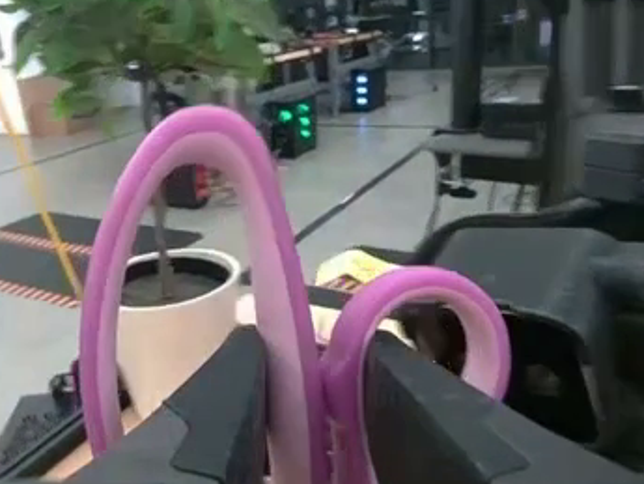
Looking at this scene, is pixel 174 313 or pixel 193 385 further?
pixel 174 313

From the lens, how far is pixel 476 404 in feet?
0.253

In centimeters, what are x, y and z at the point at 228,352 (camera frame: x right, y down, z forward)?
(-1.5, 1.7, 9.4)

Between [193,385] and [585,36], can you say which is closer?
[193,385]

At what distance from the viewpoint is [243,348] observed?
0.314 feet

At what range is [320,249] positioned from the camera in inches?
136.79

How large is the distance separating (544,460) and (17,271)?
3753mm

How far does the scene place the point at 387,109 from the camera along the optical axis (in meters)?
6.056

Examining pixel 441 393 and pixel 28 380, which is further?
pixel 28 380

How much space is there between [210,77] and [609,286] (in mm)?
394

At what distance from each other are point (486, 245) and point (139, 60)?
1.205ft

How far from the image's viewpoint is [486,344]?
0.386 feet

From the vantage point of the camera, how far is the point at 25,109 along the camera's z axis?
568.3cm

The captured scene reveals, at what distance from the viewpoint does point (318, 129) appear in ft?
19.143

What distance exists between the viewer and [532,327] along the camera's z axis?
146 mm

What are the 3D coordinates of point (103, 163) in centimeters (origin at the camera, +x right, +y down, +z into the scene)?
(-202.1, -72.4, 541.8)

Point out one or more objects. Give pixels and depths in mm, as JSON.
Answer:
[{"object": "scissors", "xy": [275, 342], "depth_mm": 101}]

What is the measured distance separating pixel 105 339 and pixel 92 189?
5.029 m
